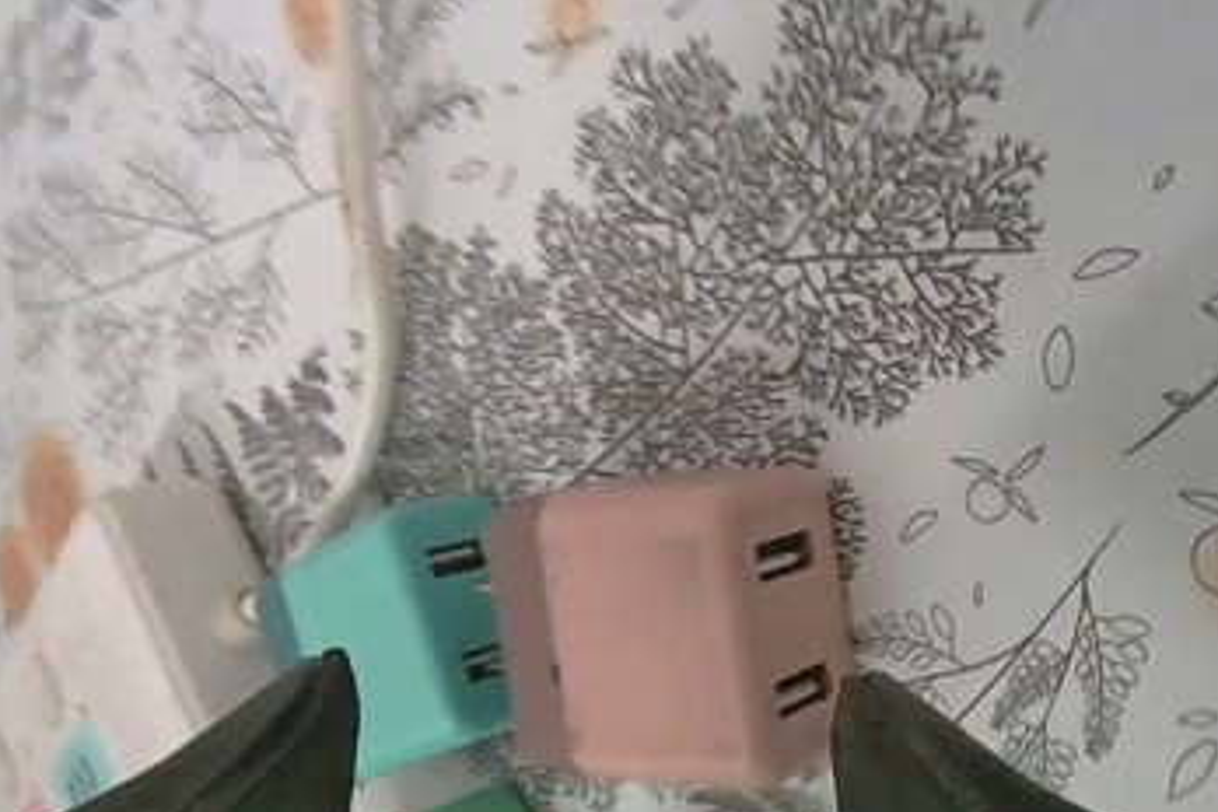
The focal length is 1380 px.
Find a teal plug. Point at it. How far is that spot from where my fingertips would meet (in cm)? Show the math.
Where the fingertips would meet: pixel (592, 696), depth ~ 14.9 cm
Teal plug: pixel (386, 649), depth ~ 22.4 cm
Forward = object depth - fingertip depth = 22.4 - 14.9 = 7.5 cm
Right of the fingertips ~ -3.4 cm
Down from the fingertips ~ 0.2 cm
Straight-line distance = sqrt(forward**2 + right**2 + down**2) = sqrt(7.5**2 + (-3.4)**2 + 0.2**2) = 8.2 cm
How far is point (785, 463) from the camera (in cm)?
19.5
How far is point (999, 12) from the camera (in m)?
0.161
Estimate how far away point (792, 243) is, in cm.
18.7
